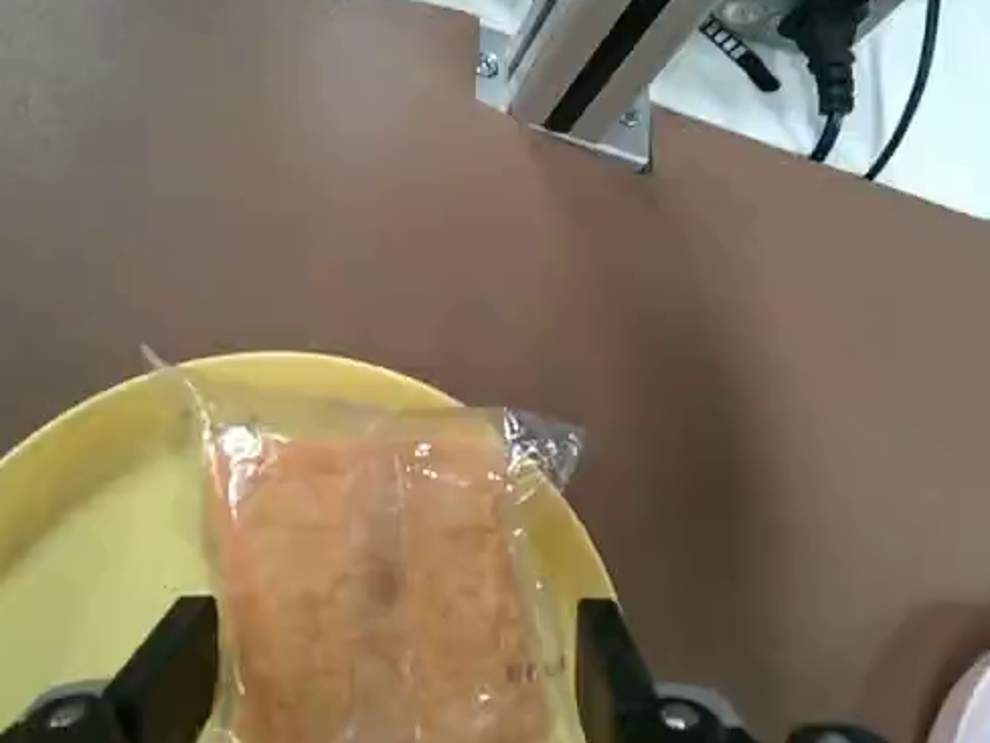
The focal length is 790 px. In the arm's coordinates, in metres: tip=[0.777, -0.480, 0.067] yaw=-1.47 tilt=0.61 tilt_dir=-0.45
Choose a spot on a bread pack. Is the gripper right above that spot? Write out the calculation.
Bread pack: at (379, 563)
Spot straight below the gripper: (383, 628)
Error right in the image ≈ -0.002 m
Error up in the image ≈ 0.013 m
Image right, in the arm's axes = (cos(yaw), sin(yaw)) = (cos(-1.47), sin(-1.47)) = (0.101, -0.995)
Image up, in the arm's axes = (-sin(yaw), cos(yaw)) = (0.995, 0.101)
Move = error right × image right + error up × image up = -0.002 × (0.101, -0.995) + 0.013 × (0.995, 0.101) = (0.013, 0.003) m
New position = tip + move = (0.777, -0.480) + (0.013, 0.003) = (0.790, -0.477) m
Length of the move = √(0.013² + 0.003²) = 0.013 m
Lined up (within 0.02 m)? 0.013 < 0.02, so yes
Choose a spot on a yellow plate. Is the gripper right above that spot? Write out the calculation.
Yellow plate: at (15, 563)
Spot straight below the gripper: (383, 628)
Error right in the image ≈ -0.080 m
Error up in the image ≈ 0.015 m
Image right, in the arm's axes = (cos(yaw), sin(yaw)) = (cos(-1.47), sin(-1.47)) = (0.101, -0.995)
Image up, in the arm's axes = (-sin(yaw), cos(yaw)) = (0.995, 0.101)
Move = error right × image right + error up × image up = -0.080 × (0.101, -0.995) + 0.015 × (0.995, 0.101) = (0.007, 0.081) m
New position = tip + move = (0.777, -0.480) + (0.007, 0.081) = (0.784, -0.399) m
Length of the move = √(0.007² + 0.081²) = 0.081 m
Lined up (within 0.02 m)? 0.081 ≥ 0.02, so no
